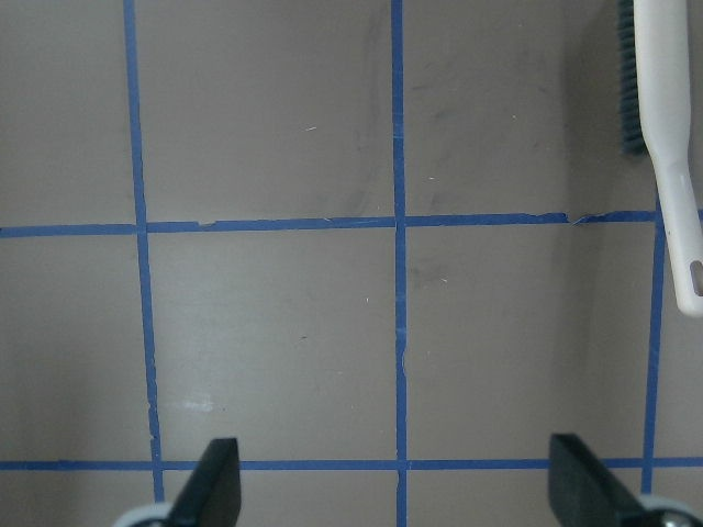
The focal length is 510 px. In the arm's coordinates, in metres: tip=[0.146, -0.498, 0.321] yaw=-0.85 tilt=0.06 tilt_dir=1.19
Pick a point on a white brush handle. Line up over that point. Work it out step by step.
White brush handle: at (660, 19)
Spot straight below the gripper: (379, 309)
Error right in the picture ≈ 0.222 m
Error up in the picture ≈ 0.231 m
Picture right, in the arm's axes = (cos(yaw), sin(yaw)) = (cos(-0.85), sin(-0.85)) = (0.660, -0.751)
Picture up, in the arm's axes = (-sin(yaw), cos(yaw)) = (0.751, 0.660)
Move = error right · picture right + error up · picture up = 0.222 · (0.660, -0.751) + 0.231 · (0.751, 0.660) = (0.320, -0.014) m
New position = tip + move = (0.146, -0.498) + (0.320, -0.014) = (0.466, -0.512) m
Distance to move = √(0.320² + (-0.014)²) = 0.320 m
Lined up before the move (within 0.02 m)? 0.320 ≥ 0.02, so no
